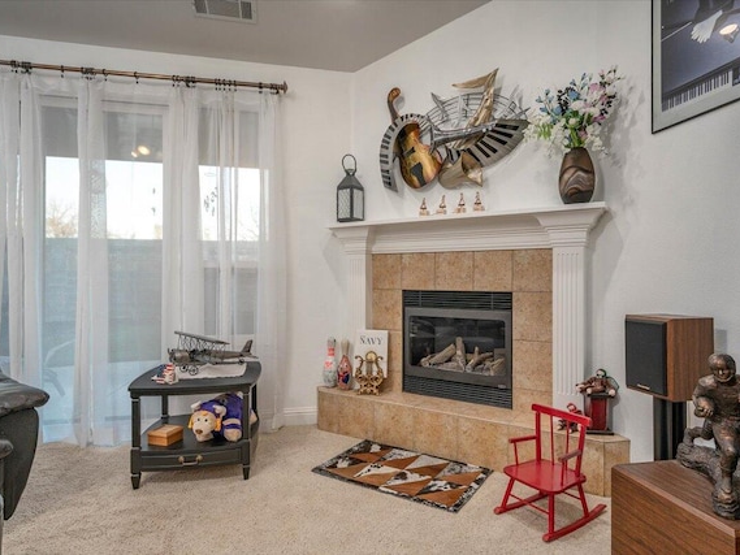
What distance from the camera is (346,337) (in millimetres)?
3547

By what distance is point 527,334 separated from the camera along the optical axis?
2778 millimetres

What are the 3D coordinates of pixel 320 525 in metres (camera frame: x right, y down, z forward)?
(-0.22, 1.14, 2.09)

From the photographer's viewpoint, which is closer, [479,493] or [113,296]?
[479,493]

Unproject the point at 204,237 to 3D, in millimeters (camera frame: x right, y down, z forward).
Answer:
(-1190, -291, 3327)

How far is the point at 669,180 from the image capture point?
6.91 feet

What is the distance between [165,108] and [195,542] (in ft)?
9.19

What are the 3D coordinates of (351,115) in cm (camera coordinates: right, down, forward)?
(-14, -130, 365)

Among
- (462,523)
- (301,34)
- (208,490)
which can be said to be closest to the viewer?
(462,523)

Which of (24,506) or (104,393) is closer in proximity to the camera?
(24,506)

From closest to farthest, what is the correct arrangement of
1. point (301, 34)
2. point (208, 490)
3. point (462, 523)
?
point (462, 523), point (208, 490), point (301, 34)

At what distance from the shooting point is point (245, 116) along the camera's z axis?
11.3ft

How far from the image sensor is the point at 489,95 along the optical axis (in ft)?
9.30

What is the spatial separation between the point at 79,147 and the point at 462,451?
126 inches

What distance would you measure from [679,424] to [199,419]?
2376mm

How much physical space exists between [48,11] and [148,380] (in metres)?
2.34

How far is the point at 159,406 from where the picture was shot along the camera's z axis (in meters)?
3.28

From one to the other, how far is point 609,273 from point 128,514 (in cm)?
271

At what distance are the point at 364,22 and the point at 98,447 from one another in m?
3.31

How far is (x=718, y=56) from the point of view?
1809 mm

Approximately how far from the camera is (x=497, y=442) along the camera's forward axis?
2.62 metres

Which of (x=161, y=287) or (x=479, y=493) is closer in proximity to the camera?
(x=479, y=493)

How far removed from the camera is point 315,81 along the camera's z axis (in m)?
3.59
